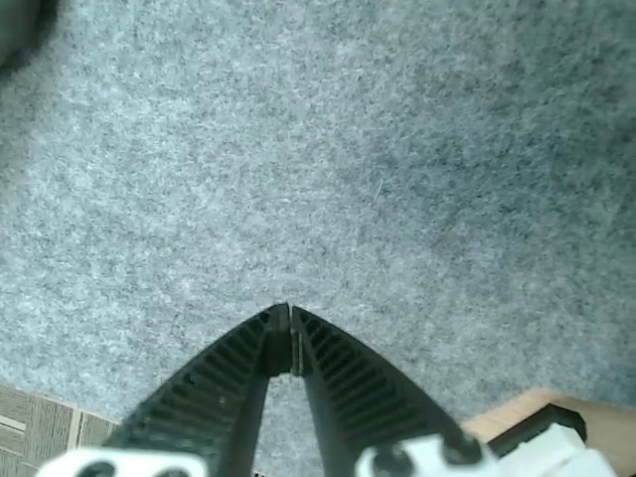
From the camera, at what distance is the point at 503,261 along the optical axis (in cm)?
17.3

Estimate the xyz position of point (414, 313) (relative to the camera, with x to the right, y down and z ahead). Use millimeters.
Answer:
(40, 30, 184)

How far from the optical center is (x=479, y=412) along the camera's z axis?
0.624 feet

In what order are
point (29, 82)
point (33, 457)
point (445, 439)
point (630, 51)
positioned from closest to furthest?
point (445, 439)
point (630, 51)
point (29, 82)
point (33, 457)

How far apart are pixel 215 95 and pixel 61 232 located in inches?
3.63

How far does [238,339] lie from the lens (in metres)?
0.115

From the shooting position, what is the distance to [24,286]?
20.6cm

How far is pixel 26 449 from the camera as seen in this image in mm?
1277

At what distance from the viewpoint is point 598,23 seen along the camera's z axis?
0.483ft

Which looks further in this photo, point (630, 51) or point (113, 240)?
point (113, 240)

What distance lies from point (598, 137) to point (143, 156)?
0.170 metres

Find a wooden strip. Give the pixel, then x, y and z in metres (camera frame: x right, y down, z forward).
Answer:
[511, 411], at (0.082, 0.073, 0.190)

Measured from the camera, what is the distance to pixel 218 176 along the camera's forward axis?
17.9 cm

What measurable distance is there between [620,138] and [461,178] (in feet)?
0.178

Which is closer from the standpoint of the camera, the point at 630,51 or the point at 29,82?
the point at 630,51

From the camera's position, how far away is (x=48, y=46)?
0.174 meters

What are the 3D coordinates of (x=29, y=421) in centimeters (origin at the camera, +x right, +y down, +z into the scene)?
(-80.2, 50.9, 125.3)

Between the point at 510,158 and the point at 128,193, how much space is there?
5.91 inches
